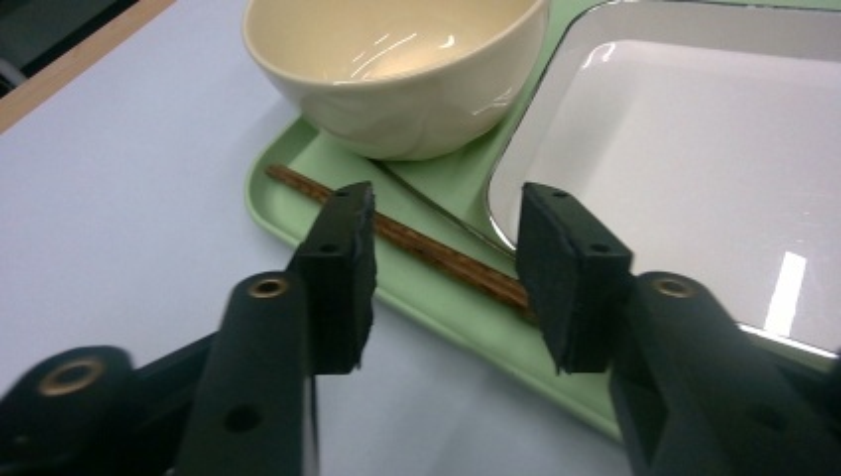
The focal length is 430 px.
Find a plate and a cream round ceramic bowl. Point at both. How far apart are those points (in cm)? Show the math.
Plate: pixel (679, 127), depth ≈ 18.4 cm
Cream round ceramic bowl: pixel (419, 104), depth ≈ 14.1 cm
Gap across the image ≈ 11.2 cm
Depth gap = 18.4 − 14.1 = 4.3 cm
Total distance = √(gap across the image² + depth gap²) = √(11.2² + 4.3²) = 12.0 cm
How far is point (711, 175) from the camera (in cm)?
16.9
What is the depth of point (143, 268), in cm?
19.9
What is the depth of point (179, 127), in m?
0.254
